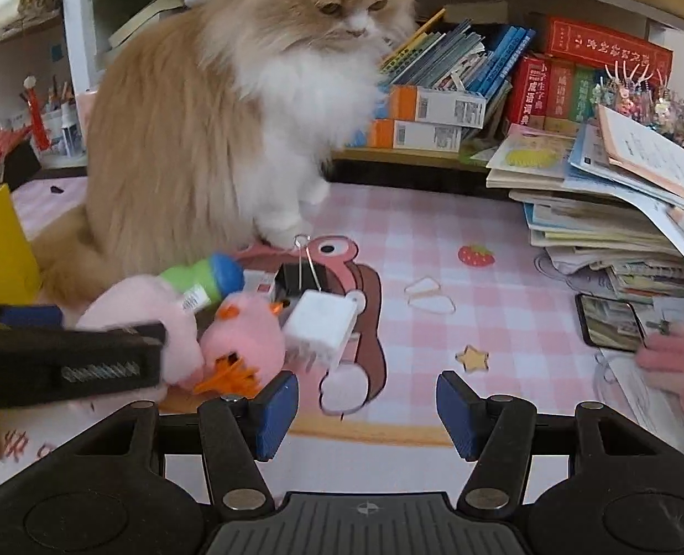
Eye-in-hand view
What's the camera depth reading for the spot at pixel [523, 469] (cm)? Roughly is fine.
6 centimetres
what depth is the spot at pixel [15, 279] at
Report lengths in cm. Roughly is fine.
30 centimetres
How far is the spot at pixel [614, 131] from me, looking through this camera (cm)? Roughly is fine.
34 centimetres
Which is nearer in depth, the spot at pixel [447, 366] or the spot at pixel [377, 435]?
the spot at pixel [377, 435]
